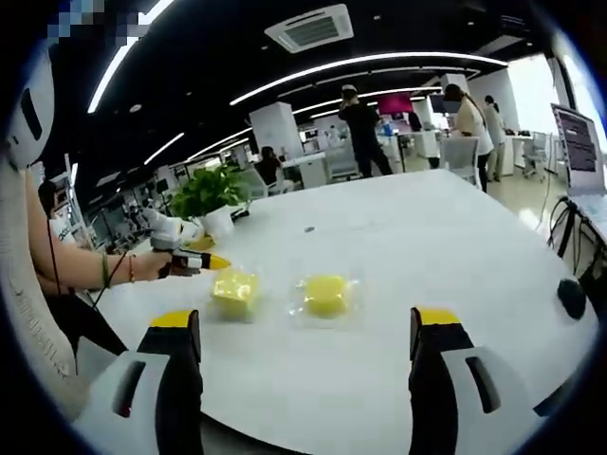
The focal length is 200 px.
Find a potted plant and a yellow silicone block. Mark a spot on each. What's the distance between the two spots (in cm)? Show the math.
Potted plant: at (205, 198), depth ≈ 72.6 cm
Yellow silicone block: at (325, 289), depth ≈ 34.3 cm
Gap in the image plane ≈ 48.7 cm
Depth gap = 72.6 - 34.3 = 38.3 cm
Straight-line distance = √(gap in the image plane² + depth gap²) = √(48.7² + 38.3²) = 62.0 cm
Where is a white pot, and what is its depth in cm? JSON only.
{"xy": [218, 223], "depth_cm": 82.7}
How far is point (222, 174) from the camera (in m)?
0.812
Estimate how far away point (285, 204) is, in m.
1.065
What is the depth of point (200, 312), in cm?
40.9
